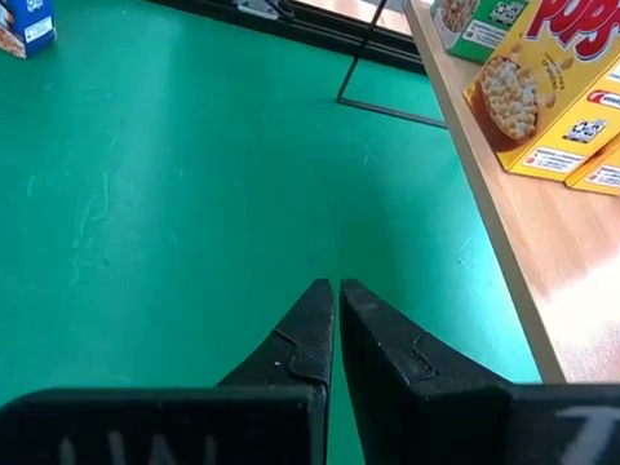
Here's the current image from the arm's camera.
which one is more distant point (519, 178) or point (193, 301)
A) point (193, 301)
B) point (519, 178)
A)

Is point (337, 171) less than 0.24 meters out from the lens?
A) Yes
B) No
B)

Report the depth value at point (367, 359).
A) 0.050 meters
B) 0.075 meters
B)

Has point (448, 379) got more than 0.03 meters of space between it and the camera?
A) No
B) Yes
B)

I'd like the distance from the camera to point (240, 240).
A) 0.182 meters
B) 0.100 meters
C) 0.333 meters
C)

